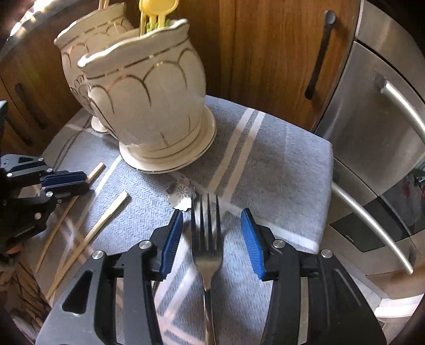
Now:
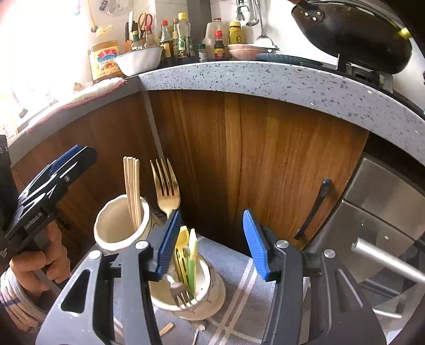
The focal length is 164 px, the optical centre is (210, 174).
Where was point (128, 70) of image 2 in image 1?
out of view
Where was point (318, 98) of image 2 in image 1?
out of view
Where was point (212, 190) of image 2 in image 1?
[203, 58]
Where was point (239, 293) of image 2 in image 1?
[237, 137]
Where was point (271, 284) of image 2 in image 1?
[285, 134]
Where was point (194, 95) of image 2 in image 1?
out of view
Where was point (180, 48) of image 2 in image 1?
out of view
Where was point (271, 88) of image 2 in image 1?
out of view
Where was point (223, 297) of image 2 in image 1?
[213, 130]
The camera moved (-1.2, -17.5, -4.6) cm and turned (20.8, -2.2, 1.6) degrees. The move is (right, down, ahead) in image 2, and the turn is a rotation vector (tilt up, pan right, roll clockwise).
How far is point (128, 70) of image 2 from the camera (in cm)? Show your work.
Same point in image 1: out of view, so can't triangulate
Estimated depth ≈ 44.3 cm
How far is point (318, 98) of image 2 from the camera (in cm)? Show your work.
Same point in image 1: out of view, so can't triangulate
Estimated depth ≈ 12.5 cm
